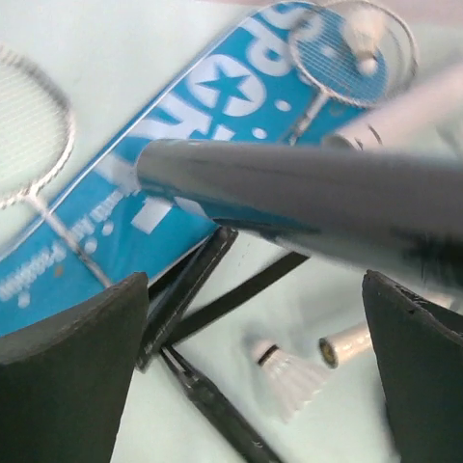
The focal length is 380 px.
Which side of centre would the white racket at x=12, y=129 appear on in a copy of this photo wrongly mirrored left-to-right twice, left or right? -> left
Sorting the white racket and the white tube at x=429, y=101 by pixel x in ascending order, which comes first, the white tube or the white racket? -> the white racket
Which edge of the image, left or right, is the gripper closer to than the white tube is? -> left
